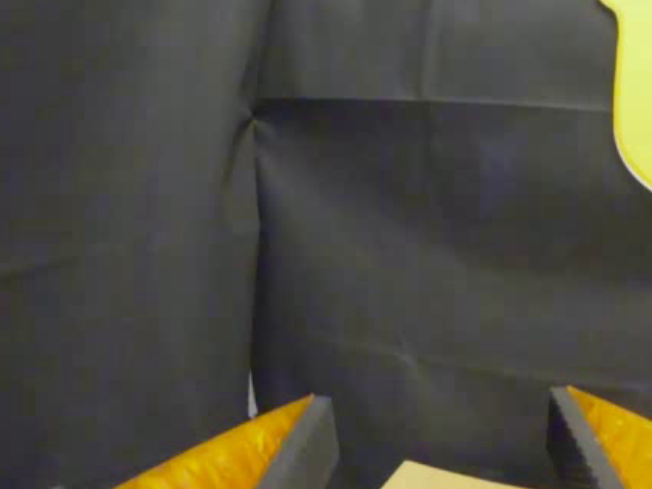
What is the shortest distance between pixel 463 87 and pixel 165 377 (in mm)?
624

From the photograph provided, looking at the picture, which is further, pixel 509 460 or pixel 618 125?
pixel 509 460

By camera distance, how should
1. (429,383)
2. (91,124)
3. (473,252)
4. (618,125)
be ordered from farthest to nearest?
1. (429,383)
2. (473,252)
3. (91,124)
4. (618,125)

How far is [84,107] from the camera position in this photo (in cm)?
54.0

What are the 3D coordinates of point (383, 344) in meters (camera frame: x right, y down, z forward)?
(0.081, 0.173, 0.730)

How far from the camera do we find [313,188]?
2.427 feet

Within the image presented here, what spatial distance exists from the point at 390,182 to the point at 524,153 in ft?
0.63

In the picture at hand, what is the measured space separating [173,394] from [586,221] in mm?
643

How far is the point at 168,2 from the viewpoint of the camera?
1.919ft

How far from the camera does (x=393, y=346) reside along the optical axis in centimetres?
72.2

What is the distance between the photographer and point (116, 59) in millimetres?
556

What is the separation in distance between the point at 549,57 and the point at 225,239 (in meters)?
0.54

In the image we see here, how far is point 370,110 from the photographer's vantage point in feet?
2.17

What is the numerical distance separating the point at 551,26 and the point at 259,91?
18.20 inches

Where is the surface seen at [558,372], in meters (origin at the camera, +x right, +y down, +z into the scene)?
(0.307, 0.209, 0.599)

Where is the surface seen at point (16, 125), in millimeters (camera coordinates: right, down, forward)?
(-373, -138, 481)

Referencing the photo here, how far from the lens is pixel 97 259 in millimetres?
591

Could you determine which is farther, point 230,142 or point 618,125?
point 230,142

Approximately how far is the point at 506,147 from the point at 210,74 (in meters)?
0.43

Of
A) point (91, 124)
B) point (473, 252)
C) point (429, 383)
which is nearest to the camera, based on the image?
point (91, 124)

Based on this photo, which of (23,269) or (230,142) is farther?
(230,142)

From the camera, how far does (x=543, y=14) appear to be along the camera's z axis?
51.0 cm

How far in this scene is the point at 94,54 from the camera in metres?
0.53
